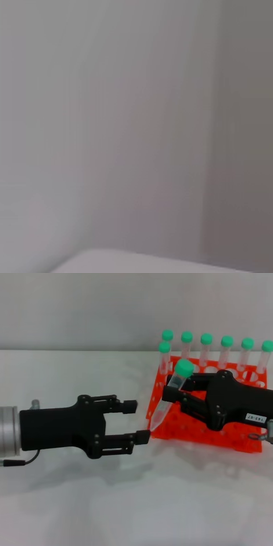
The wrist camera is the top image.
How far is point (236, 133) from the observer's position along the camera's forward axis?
1.293 metres

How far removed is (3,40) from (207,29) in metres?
0.551

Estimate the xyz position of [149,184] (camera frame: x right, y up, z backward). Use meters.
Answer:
(0.017, -0.062, -1.092)

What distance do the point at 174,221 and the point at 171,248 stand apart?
42 mm

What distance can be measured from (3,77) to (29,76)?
43 millimetres

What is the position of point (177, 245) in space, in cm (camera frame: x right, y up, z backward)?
(5.9, -16.1, -122.6)

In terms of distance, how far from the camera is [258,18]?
1.256m

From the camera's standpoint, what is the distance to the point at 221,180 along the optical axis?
131.3cm

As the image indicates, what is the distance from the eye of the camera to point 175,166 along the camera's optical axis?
3.856ft

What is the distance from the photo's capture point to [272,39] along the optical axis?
1252 mm

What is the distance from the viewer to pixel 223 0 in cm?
127.0

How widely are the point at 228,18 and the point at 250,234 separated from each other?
0.340 m

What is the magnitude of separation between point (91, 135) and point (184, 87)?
0.292 metres

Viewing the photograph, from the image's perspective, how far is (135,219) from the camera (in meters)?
1.061

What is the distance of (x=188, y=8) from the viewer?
1.144m

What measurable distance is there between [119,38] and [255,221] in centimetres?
47.9

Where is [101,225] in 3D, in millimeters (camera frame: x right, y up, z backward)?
(-40, -102, -963)

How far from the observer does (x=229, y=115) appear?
1.293 m
